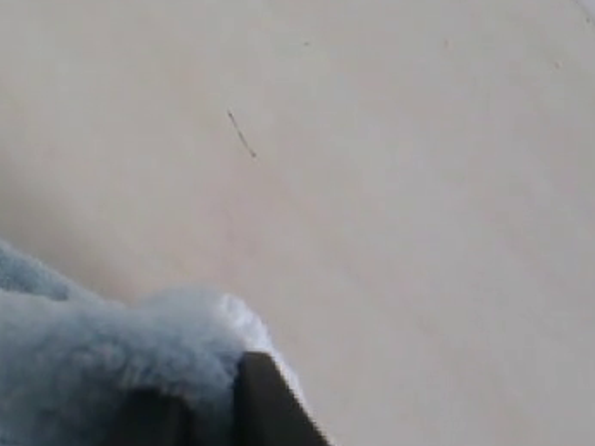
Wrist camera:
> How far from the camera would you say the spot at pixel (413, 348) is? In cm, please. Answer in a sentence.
That's 37.4 centimetres.
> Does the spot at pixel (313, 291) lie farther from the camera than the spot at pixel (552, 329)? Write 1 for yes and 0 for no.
0
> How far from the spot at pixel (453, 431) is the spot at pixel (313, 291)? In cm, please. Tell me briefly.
About 8.5 centimetres apart.
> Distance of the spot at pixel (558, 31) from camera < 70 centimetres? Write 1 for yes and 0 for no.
1
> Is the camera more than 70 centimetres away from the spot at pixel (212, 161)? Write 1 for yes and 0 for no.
0
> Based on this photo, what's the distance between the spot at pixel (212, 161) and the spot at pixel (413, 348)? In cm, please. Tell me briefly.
11.9 centimetres or so.
